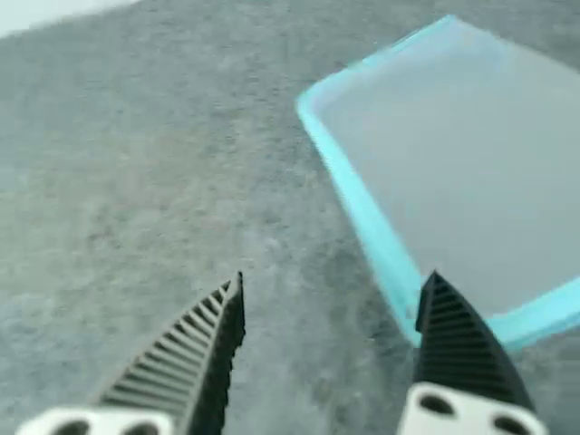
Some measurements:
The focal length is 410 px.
Q1. Which is more close to camera, the pouch at pixel (462, 154) or point (431, 344)? Reply in plain English.
A1. Measured from the camera, the closer of the pouch at pixel (462, 154) and point (431, 344) is point (431, 344).

